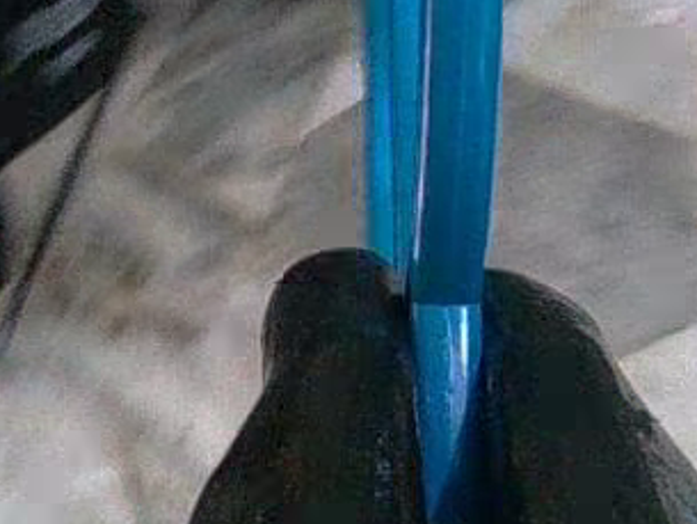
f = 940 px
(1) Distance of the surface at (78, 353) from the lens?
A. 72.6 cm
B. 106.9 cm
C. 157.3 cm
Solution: B
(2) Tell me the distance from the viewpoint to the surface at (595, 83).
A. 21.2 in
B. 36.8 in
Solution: B
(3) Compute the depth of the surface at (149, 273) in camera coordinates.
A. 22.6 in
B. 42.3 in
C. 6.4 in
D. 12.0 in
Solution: B
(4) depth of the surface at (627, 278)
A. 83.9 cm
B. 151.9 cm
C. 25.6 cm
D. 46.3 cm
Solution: A
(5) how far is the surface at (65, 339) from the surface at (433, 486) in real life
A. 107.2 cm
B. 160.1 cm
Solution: A
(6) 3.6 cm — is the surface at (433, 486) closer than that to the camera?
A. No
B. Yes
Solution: A
